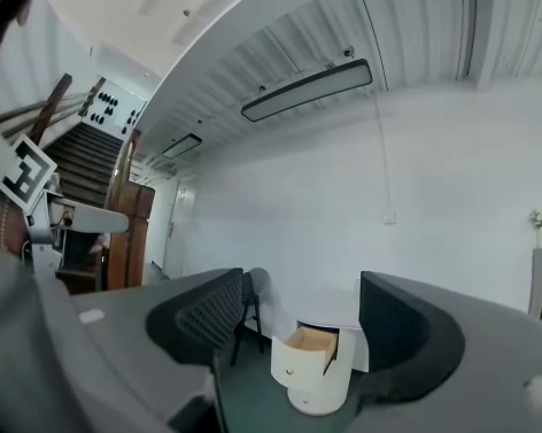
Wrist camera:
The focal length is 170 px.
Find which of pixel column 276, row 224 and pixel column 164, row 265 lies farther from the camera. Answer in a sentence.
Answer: Ranking pixel column 276, row 224 and pixel column 164, row 265 by depth, the farther comes out as pixel column 164, row 265.
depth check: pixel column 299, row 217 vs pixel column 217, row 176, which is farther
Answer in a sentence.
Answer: Between pixel column 299, row 217 and pixel column 217, row 176, the more distant from the lens is pixel column 217, row 176.
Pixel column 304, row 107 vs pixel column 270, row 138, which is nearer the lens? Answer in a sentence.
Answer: Looking at pixel column 304, row 107 and pixel column 270, row 138, the camera sits closer to pixel column 304, row 107.
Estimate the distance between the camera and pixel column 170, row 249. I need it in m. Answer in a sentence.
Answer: From the viewpoint of this photo, pixel column 170, row 249 is 3.40 m away.
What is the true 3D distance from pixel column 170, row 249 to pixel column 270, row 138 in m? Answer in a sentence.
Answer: The segment joining pixel column 170, row 249 and pixel column 270, row 138 has a length of 2.97 m.
